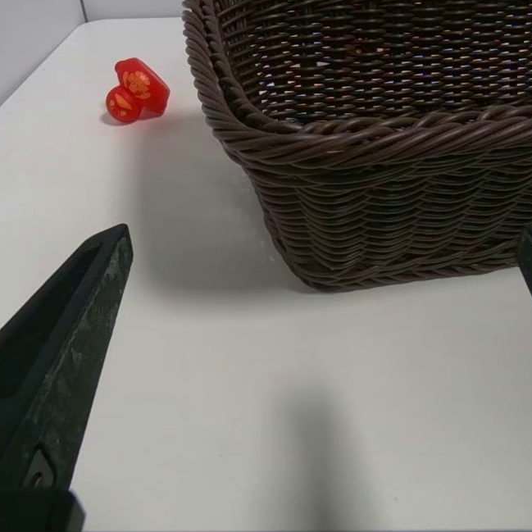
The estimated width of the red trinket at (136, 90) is 47 mm.
